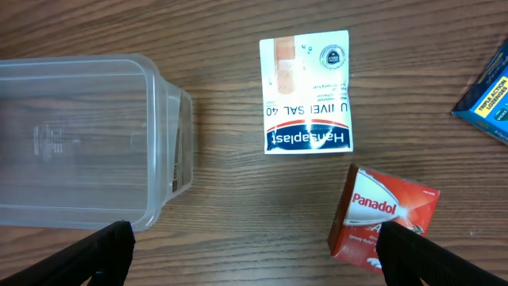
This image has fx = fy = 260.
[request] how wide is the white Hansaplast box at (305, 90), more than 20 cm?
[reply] No.
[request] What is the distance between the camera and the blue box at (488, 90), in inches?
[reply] 8.3 in.
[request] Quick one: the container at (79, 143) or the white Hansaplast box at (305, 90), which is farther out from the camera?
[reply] The container.
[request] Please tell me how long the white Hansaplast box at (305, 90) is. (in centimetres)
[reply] 10.6 cm.
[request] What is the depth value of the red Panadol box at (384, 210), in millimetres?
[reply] 227 mm.
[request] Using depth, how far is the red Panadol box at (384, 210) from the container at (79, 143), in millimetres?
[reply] 344 mm.
